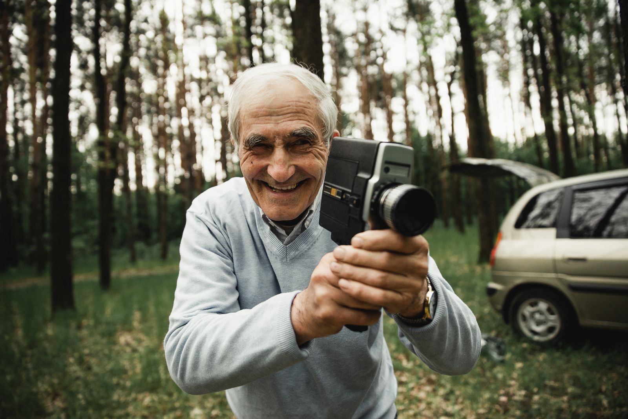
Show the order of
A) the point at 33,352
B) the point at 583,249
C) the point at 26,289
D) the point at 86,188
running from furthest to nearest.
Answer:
the point at 86,188 > the point at 26,289 > the point at 33,352 > the point at 583,249

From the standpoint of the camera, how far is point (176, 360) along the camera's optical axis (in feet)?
3.48

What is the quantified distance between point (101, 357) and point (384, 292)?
19.4 feet

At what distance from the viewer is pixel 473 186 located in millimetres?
23609

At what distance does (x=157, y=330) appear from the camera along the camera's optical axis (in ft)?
20.6

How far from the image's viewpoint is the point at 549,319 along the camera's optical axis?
14.5 feet

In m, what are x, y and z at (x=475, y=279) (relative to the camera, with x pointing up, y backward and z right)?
(-1.52, -7.80, 3.52)

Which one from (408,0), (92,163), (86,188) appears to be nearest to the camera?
(92,163)

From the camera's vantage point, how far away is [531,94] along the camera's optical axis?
22.6 m

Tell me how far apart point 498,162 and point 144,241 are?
99.2 ft

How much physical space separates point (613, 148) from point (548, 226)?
105 ft

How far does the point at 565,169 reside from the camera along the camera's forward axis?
1306 centimetres

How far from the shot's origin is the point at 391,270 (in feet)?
2.79

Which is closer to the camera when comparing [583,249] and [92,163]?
[583,249]

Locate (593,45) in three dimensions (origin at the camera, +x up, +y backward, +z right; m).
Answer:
(6.35, -13.81, 10.82)

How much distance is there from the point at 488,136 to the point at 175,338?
27811 mm

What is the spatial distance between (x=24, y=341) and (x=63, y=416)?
10.1 feet

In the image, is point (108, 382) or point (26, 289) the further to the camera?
point (26, 289)

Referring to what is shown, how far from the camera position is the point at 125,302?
8.56 metres

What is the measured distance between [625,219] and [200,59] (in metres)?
18.8

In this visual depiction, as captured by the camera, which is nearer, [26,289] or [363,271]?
[363,271]

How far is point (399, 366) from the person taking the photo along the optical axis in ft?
14.9

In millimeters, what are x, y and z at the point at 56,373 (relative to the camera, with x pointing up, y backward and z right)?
(-2144, -4660, -3363)
